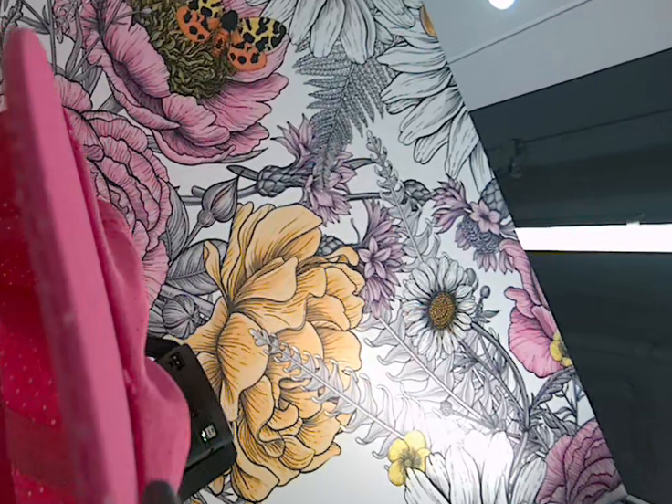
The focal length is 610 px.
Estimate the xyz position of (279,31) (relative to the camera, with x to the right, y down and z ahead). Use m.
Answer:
(-0.079, -0.290, 0.855)

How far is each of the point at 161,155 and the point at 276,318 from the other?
0.26 meters

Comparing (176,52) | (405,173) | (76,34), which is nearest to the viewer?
(76,34)

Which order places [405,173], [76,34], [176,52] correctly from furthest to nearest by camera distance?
1. [405,173]
2. [176,52]
3. [76,34]

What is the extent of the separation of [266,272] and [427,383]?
26.9 cm

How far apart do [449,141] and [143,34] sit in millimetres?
463

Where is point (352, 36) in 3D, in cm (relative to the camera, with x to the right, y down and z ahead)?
(1.9, -28.9, 90.3)

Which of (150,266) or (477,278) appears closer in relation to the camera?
(150,266)

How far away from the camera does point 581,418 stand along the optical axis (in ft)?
3.46

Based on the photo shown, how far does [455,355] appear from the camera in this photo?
96.9 centimetres

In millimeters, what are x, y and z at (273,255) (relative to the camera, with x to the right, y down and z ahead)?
(-89, 3, 852)

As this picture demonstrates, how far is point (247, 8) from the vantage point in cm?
83.4

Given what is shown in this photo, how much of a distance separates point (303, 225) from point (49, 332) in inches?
31.54

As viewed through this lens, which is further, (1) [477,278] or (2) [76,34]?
(1) [477,278]

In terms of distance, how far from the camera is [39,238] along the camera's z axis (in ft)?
0.23

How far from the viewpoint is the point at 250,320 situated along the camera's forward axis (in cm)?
83.9

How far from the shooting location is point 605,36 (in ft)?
7.00

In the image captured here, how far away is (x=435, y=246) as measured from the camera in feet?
3.14

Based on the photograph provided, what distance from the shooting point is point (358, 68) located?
906 mm

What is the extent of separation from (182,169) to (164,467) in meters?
0.70

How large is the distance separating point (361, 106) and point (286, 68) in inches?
4.69

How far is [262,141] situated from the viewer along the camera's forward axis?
0.84 m
